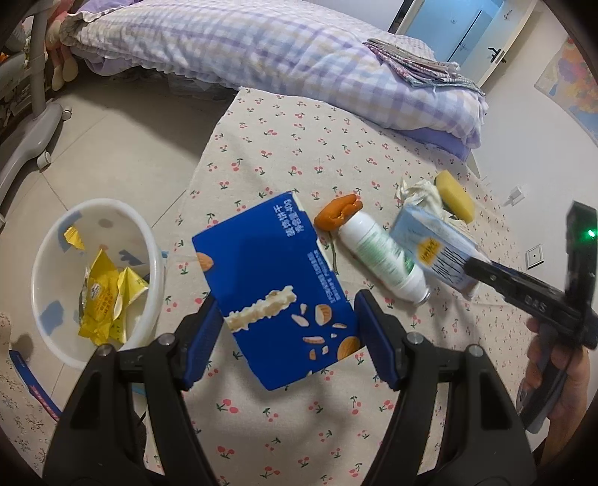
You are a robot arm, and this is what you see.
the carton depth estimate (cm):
20
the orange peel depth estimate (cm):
23
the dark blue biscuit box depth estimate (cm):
10
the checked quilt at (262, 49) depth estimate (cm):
36
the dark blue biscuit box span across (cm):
6
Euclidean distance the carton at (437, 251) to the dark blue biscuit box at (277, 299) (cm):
18
